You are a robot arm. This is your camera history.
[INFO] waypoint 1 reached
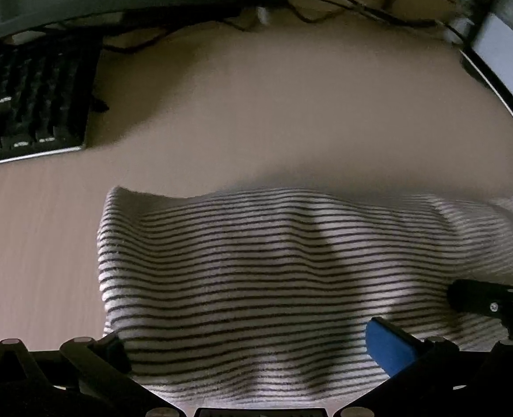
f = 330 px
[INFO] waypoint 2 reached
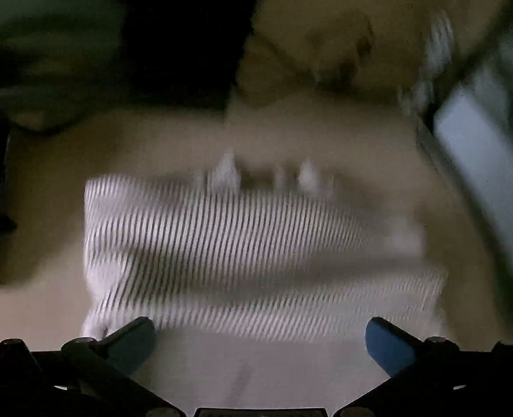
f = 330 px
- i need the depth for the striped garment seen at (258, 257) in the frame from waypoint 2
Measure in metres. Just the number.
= 0.205
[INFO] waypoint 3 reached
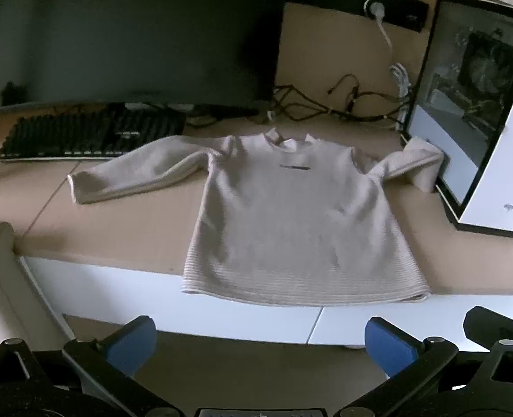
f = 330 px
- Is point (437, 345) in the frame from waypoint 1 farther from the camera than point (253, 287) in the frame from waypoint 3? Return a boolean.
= False
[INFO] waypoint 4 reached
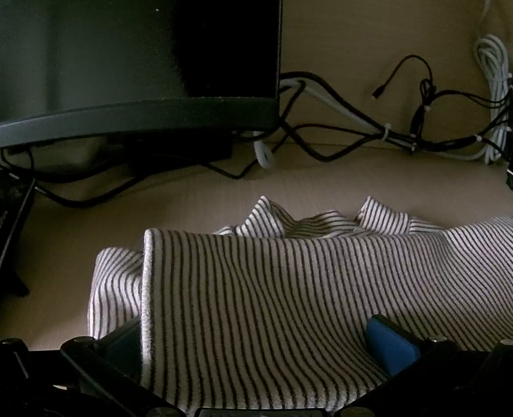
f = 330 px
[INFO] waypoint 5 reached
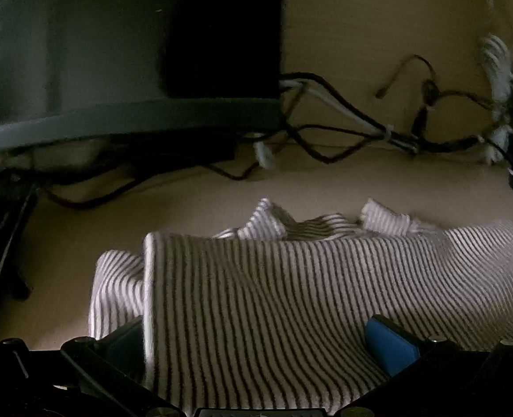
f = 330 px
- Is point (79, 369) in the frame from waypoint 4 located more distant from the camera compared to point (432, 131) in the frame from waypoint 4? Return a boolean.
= False
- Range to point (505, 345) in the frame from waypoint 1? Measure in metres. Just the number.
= 0.075
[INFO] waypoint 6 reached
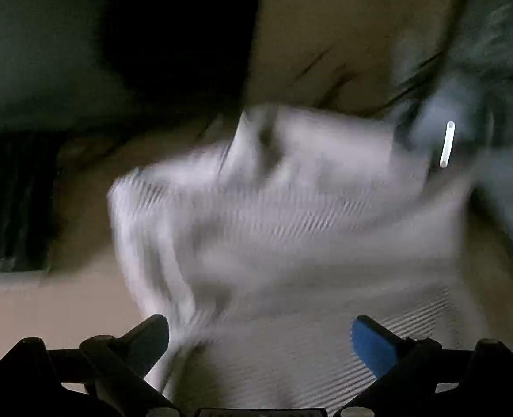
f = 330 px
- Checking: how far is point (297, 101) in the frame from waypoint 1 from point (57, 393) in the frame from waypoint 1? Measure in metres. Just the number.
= 0.299
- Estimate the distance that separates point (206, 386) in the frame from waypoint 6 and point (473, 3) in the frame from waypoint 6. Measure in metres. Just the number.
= 0.610
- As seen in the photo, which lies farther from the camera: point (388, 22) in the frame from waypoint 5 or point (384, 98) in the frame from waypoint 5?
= point (384, 98) in the frame from waypoint 5
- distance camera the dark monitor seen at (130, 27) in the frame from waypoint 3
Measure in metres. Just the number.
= 0.526
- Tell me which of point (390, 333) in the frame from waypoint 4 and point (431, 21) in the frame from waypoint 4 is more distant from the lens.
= point (431, 21) in the frame from waypoint 4
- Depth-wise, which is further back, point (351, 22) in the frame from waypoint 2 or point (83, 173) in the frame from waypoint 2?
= point (351, 22) in the frame from waypoint 2
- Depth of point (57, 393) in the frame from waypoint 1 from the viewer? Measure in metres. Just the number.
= 0.058
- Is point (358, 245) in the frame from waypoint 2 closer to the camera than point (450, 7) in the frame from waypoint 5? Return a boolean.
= True
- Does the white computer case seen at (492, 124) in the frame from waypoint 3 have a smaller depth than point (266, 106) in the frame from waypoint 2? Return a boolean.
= False
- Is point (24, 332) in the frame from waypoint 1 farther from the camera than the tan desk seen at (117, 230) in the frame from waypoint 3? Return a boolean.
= False
